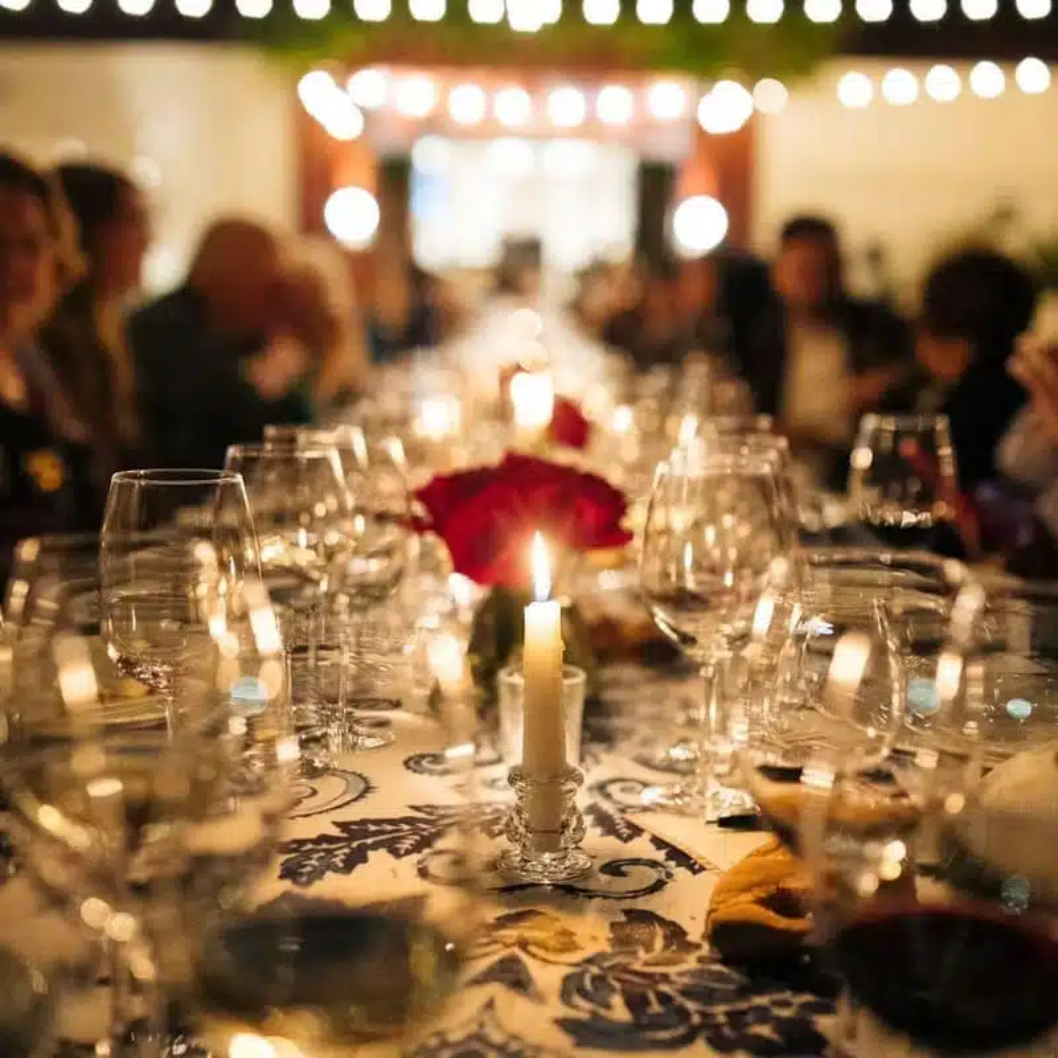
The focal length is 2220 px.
[request] What's the camera's distance to the surface at [456, 501]?
[reply] Estimated at 1.29 m.
[request] What's the camera's distance to the small vase?
[reply] Estimated at 1.37 m.
[request] What's the camera's distance to the wine glass at [709, 586]?
[reply] Estimated at 1.27 m.
